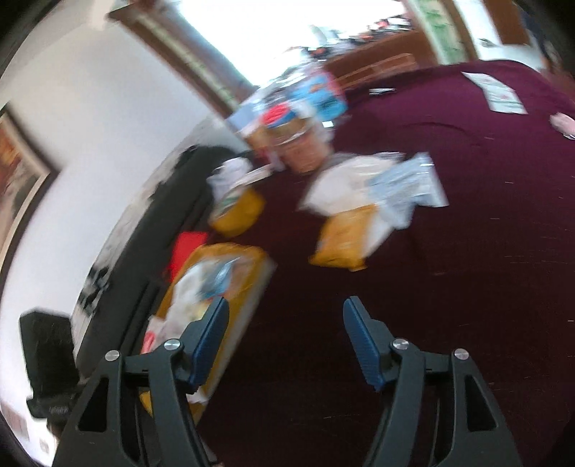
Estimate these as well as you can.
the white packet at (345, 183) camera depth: 299mm
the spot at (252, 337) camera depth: 250mm
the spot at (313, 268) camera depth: 261mm
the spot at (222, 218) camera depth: 407mm
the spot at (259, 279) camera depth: 283mm
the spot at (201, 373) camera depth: 69mm
